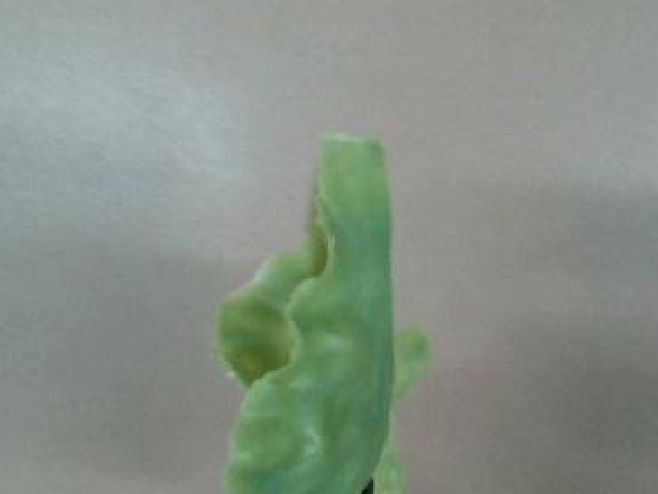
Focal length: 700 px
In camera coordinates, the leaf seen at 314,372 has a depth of 13 cm.
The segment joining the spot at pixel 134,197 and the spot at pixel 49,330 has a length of 8 cm.
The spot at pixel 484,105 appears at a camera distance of 30 cm.
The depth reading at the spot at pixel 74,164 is 32 cm.
